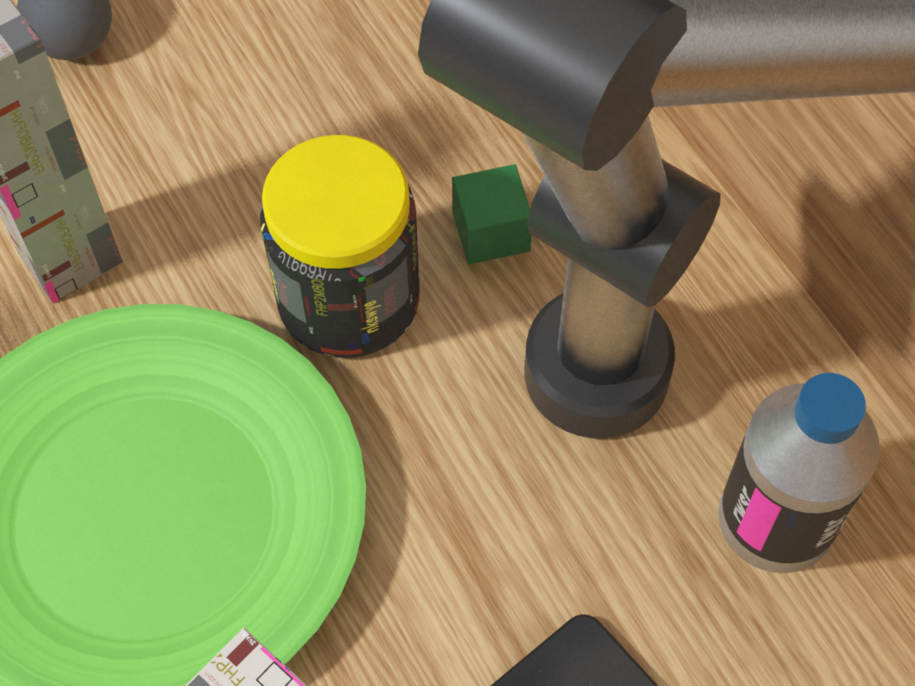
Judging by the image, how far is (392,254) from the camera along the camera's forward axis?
2.633 feet

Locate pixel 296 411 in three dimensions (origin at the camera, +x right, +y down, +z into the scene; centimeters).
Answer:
(-8.8, 3.7, 84.7)

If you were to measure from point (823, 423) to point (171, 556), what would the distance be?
0.344 meters

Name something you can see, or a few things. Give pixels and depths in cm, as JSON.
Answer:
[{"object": "jar", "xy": [341, 245], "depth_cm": 78.3}, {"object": "bottle", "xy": [798, 473], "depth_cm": 72.7}]

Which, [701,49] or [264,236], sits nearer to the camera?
[701,49]

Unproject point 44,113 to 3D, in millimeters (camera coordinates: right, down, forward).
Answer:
(-204, -113, 769)

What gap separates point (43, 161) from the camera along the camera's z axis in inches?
31.34

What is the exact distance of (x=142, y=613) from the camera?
2.637 ft

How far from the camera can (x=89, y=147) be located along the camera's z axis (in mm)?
947

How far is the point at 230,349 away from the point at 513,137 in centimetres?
22.3

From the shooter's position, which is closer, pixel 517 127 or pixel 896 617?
pixel 517 127

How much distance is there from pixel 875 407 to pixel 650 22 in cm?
43.4

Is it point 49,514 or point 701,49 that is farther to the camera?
point 49,514

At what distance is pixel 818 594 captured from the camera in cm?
81.2

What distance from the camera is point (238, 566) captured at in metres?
0.816

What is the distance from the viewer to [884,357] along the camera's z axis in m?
0.851

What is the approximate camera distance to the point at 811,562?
2.666ft

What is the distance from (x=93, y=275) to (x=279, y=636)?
0.818 feet
